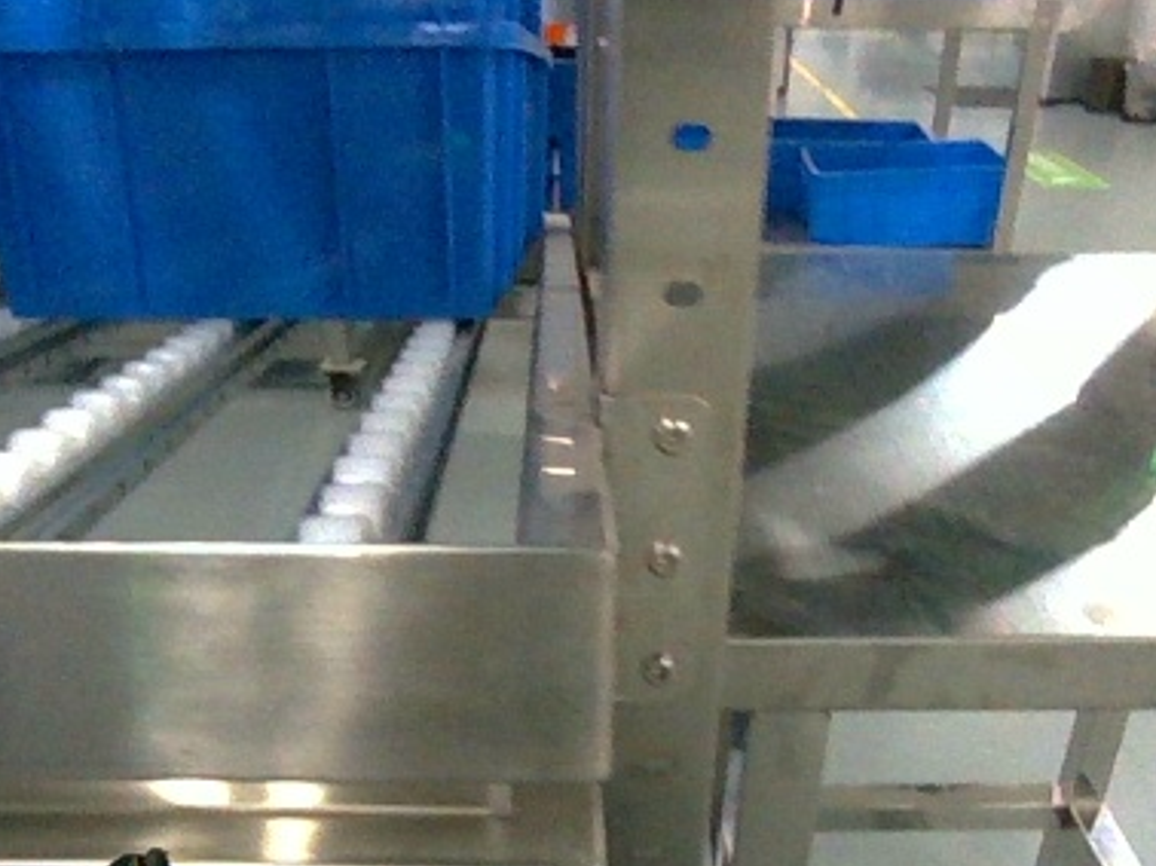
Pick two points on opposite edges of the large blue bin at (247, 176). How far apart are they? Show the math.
Physical size ≈ 15.6 cm
Edge pixels: (246, 47), (249, 316)
Size in pixels = √((249 - 246)² + (316 - 47)²) = 269 px
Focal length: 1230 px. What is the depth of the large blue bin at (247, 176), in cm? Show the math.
Depth = focal length × physical size / size in pixels = 1230 × 15.6 / 269 = 71.3 cm
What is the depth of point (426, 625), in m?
0.311
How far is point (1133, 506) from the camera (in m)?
0.637
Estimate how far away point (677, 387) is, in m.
0.414
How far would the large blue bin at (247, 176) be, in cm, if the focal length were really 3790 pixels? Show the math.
Depth = focal length × physical size / size in pixels = 3790 × 15.6 / 269 = 219.8 cm
